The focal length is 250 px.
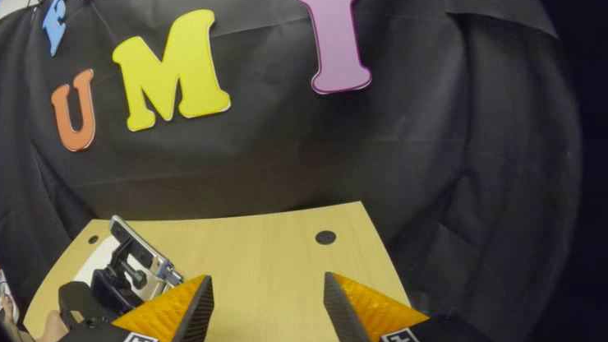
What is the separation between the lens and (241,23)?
498 mm

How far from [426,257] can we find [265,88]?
100.7cm

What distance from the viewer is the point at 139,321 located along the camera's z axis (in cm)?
7.0

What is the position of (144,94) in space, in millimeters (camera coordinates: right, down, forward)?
(-429, -246, 547)

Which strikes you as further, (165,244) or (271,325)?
(165,244)

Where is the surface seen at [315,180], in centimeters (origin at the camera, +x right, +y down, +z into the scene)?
(3.3, 3.1, 72.8)

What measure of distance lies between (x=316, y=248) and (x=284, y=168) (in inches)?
10.43

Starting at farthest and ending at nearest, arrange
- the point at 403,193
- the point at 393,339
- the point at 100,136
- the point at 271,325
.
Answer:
the point at 403,193
the point at 100,136
the point at 271,325
the point at 393,339

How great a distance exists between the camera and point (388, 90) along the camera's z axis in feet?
2.042

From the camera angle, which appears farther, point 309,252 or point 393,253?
point 393,253

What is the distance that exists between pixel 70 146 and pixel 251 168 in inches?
26.12

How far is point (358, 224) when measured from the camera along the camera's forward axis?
67.1 centimetres

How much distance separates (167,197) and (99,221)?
402 millimetres

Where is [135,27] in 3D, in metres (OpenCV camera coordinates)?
(-0.441, -0.470, 0.442)

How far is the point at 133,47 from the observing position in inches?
18.36

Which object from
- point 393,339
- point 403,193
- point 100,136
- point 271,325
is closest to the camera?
point 393,339

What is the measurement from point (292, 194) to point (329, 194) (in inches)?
4.53

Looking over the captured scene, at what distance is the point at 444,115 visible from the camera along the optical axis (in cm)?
66.6

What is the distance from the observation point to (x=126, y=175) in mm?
640

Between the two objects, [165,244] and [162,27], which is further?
[165,244]

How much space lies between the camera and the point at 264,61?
1.839 feet

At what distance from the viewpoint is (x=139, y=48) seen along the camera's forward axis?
0.475 metres

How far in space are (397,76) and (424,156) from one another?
0.969 feet
